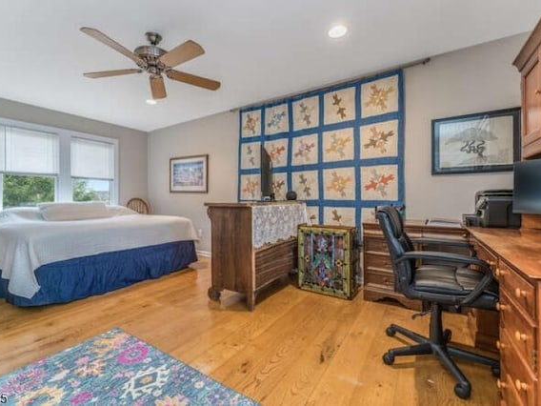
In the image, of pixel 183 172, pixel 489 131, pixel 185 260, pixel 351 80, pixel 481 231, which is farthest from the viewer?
pixel 183 172

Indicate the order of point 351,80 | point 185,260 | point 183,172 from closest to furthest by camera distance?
point 351,80, point 185,260, point 183,172

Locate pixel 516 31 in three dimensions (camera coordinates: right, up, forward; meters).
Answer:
(2.10, 1.46, 2.32)

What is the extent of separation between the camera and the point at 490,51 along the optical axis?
246 centimetres

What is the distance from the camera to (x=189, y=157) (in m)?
4.72

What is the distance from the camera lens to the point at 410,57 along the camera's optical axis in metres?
2.70

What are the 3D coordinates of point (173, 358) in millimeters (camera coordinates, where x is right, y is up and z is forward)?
(-638, -1022, 1699)

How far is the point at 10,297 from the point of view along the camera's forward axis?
244 centimetres

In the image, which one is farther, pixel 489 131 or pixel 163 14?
pixel 489 131

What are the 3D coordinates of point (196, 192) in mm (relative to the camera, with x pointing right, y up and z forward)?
(-1338, 199, 4675)

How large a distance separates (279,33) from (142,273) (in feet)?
9.93

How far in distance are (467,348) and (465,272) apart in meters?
0.58

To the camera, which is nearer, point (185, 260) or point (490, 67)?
point (490, 67)

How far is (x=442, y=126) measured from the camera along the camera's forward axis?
2.67 meters

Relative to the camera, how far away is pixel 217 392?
1409 millimetres

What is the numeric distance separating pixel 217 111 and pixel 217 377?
12.4 ft

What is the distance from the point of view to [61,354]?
1.71 m

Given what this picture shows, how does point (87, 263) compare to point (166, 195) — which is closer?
point (87, 263)

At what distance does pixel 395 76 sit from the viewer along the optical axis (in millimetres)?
2857

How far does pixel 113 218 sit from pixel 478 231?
4139mm

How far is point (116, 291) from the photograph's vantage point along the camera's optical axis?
293 centimetres

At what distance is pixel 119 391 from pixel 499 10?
11.8ft

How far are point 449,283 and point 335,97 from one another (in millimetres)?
2431
